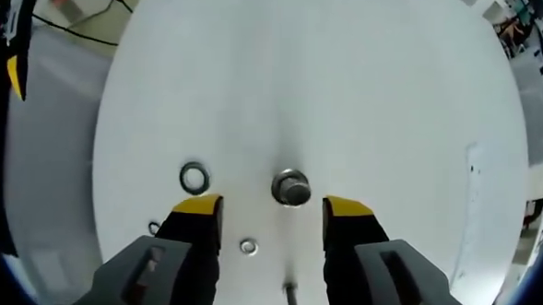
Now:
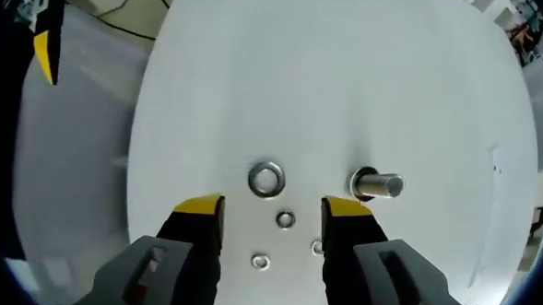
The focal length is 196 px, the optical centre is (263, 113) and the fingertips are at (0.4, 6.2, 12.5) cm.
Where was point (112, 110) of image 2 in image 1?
[80, 116]
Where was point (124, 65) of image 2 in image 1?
[89, 74]
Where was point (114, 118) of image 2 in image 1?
[82, 124]
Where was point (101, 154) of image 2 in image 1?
[72, 158]
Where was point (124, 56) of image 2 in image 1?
[89, 66]
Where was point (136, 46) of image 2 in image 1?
[100, 56]
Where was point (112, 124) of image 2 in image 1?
[81, 130]
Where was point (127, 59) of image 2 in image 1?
[91, 68]
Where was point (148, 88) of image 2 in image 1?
[111, 95]
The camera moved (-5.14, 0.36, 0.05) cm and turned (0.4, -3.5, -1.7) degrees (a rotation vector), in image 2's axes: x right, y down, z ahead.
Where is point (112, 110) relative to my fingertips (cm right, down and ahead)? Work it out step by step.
In image 1: (80, 116)
Lens distortion: too large to triangulate
Depth ≈ 20.1 cm
Right of the camera ≈ -19.7 cm
Down from the camera ≈ -0.5 cm
From the fingertips = (right, down, depth) − fingertips = (-19.7, -0.5, 20.1) − (0.4, 6.2, 12.5) = (-20.1, -6.7, 7.6) cm
Between the fingers? no
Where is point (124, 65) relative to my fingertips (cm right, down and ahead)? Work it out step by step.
In image 1: (89, 74)
Lens distortion: too large to triangulate
Depth ≈ 21.5 cm
Right of the camera ≈ -19.1 cm
Down from the camera ≈ -6.6 cm
From the fingertips = (right, down, depth) − fingertips = (-19.1, -6.6, 21.5) − (0.4, 6.2, 12.5) = (-19.5, -12.8, 9.0) cm
Between the fingers? no
